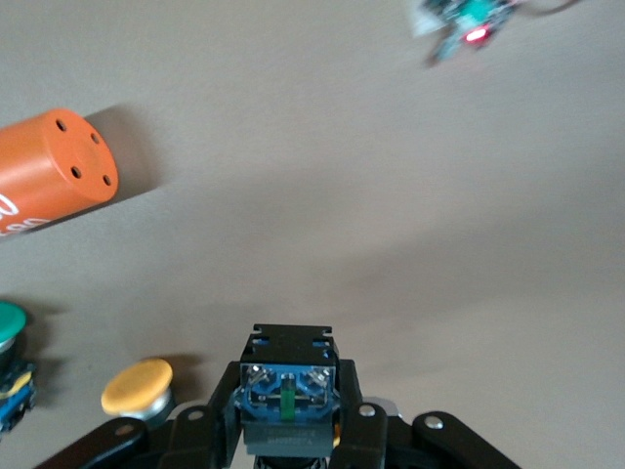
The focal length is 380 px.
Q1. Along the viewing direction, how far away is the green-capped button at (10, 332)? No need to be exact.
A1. 0.21 m

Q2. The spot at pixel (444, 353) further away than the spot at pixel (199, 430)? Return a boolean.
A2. True

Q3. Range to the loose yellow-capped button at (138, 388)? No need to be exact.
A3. 0.21 m

